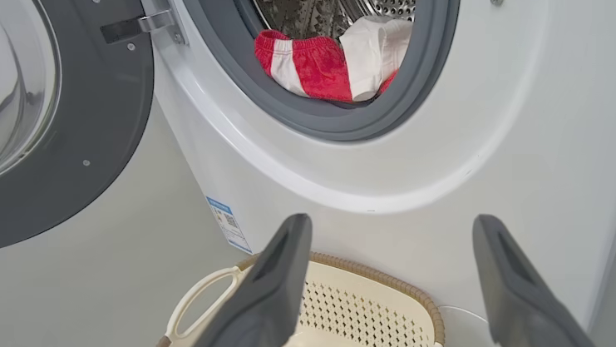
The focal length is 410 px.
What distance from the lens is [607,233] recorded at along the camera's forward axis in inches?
9.82

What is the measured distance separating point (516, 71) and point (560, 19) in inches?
2.01

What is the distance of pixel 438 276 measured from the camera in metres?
0.404

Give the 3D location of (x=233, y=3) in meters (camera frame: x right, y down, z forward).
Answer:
(-0.085, -0.196, 0.484)

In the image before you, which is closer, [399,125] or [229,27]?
[399,125]

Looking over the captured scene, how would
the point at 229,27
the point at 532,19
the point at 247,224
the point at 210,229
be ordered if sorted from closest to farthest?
the point at 532,19
the point at 229,27
the point at 247,224
the point at 210,229

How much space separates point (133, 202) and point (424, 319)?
0.752 metres

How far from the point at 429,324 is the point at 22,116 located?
0.466 m

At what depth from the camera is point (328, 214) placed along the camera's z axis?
476mm

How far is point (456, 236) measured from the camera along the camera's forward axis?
1.159 feet

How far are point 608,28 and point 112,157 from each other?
518mm

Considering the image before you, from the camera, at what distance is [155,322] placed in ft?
2.201

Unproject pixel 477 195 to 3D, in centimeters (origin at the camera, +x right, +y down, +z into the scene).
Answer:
(13.5, 1.8, 31.0)

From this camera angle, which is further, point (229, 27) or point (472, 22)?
point (229, 27)

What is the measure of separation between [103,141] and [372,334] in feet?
1.297

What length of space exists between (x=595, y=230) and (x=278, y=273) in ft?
0.873

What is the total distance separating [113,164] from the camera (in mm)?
532

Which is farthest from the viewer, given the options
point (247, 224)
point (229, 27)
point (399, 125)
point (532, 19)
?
point (247, 224)

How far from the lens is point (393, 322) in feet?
1.557

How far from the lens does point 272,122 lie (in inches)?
19.21

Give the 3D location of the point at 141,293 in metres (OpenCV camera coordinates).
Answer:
(-0.269, 0.198, 0.732)

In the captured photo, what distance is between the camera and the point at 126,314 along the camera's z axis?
695mm

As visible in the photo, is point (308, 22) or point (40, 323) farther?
point (40, 323)
